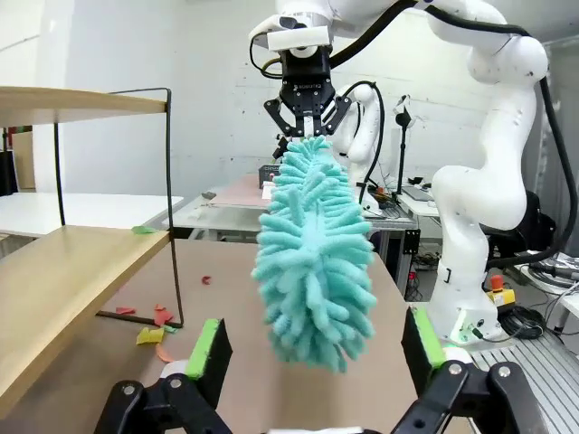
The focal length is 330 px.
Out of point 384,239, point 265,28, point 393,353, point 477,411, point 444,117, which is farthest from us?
point 444,117

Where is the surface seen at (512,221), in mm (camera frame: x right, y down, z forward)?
(429, -2, 530)

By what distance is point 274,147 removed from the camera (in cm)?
331.7

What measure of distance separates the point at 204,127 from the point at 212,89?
39.5 centimetres

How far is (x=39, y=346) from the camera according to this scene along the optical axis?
0.583 ft

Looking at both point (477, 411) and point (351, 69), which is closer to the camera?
point (477, 411)

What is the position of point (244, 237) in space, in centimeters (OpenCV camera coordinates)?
(-28.0, 9.5, 201.7)

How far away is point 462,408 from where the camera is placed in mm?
81

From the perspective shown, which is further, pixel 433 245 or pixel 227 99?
pixel 433 245

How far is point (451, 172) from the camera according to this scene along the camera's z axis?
2.181ft

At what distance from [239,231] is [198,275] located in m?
1.16

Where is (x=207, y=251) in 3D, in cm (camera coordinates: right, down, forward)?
(-20.7, 7.5, 80.3)

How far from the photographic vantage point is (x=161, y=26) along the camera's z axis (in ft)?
7.96

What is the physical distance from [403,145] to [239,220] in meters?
1.20

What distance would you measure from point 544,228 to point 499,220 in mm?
2541

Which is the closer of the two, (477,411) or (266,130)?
(477,411)

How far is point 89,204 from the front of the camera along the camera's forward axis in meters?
1.24

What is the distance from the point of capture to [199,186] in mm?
3407

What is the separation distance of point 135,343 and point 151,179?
252.0 cm

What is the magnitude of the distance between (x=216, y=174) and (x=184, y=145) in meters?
0.48

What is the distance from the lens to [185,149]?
3282mm

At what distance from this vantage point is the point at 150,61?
2.40m

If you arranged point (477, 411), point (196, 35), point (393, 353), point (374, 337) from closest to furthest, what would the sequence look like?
point (477, 411)
point (393, 353)
point (374, 337)
point (196, 35)
